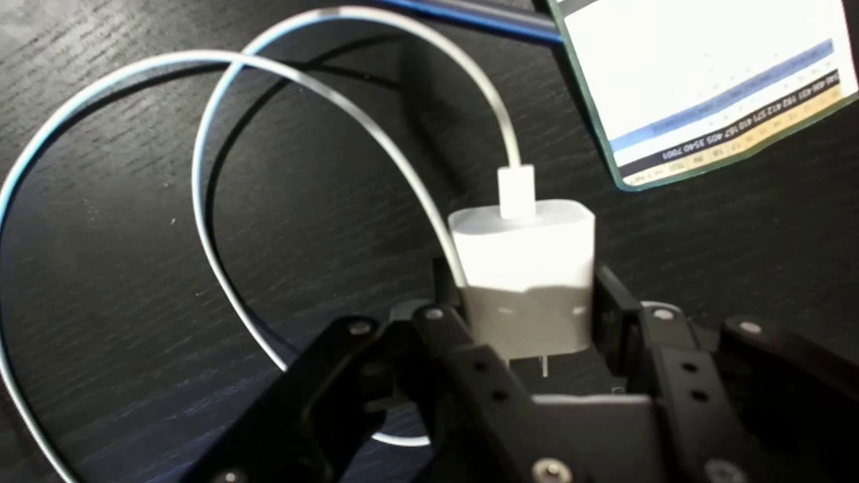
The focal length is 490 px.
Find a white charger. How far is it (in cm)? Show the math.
Position in the image: (523, 239)
Edge pixels: (517, 358), (523, 165)
Apparent size = √((523 − 517)² + (358 − 165)²) = 193 px
Actual size ≈ 6.2 cm
Distance from the camera = focal length × actual size / apparent size = 490 × 6.2 / 193 = 15.7 cm
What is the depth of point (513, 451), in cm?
7.3
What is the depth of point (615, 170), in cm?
21.0
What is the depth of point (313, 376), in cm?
10.0
